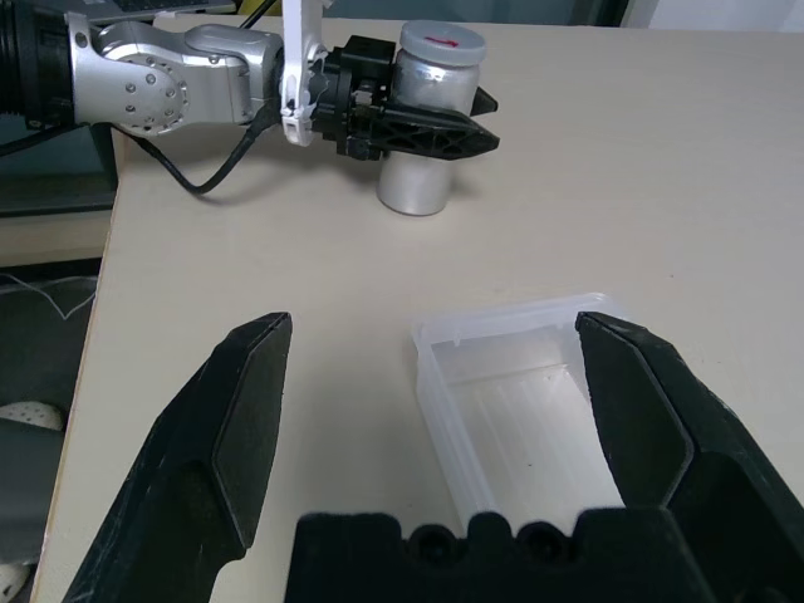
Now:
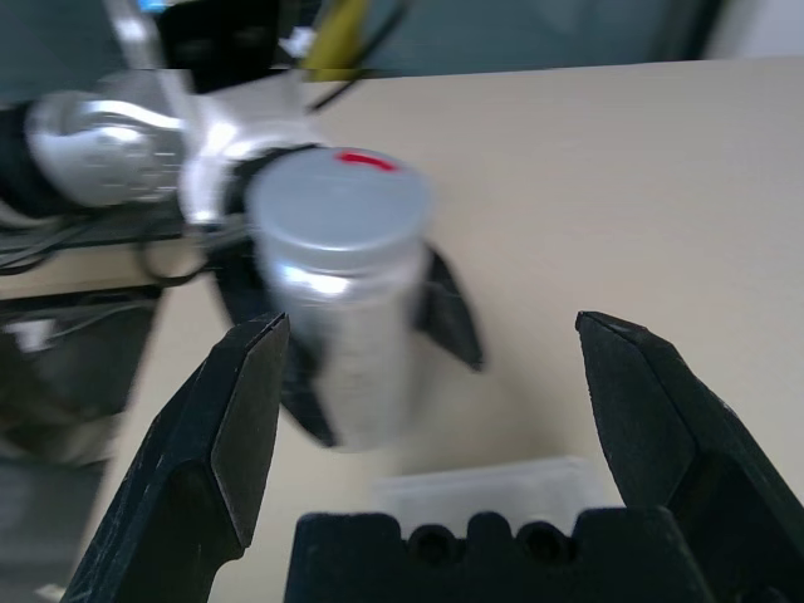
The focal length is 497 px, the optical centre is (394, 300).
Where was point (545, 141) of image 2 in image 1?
[498, 86]
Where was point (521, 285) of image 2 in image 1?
[507, 196]
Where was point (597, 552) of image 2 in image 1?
on the gripper
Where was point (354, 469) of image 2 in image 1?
[387, 346]
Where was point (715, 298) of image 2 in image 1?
[672, 208]
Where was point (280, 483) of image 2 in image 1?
[312, 362]
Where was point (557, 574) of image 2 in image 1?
on the gripper
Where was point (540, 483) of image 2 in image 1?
[572, 342]
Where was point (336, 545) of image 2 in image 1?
on the gripper
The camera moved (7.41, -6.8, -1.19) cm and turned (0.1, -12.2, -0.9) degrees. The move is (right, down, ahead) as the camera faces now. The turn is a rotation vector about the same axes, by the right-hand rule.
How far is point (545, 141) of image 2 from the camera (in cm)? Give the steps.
Match in image 1: (498, 86)
Lens distortion: small
With the camera's turn undone = (498, 86) rotated by (-0.1, 12.2, 0.9) degrees = (619, 74)
Parallax in x = 619 − 545 = 74 px
Pixels from centre = 619 − 394 = 225 px
Depth = (focal length × move right − pixels from centre × move ahead) ÷ parallax = (497 × 7.41 − 225 × (-1.19)) ÷ 74 = (3682.77 − (-267.75)) ÷ 74 = 3950.52 ÷ 74 = 53.4 cm
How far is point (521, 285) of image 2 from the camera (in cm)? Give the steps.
Match in image 1: (507, 196)
Lens distortion: small
With the camera's turn undone = (507, 196) rotated by (-0.1, 12.2, 0.9) degrees = (628, 192)
Parallax in x = 628 − 521 = 107 px
Pixels from centre = 628 − 394 = 234 px
Depth = (focal length × move right − pixels from centre × move ahead) ÷ parallax = (497 × 7.41 − 234 × (-1.19)) ÷ 107 = (3682.77 − (-278.46)) ÷ 107 = 3961.23 ÷ 107 = 37.0 cm
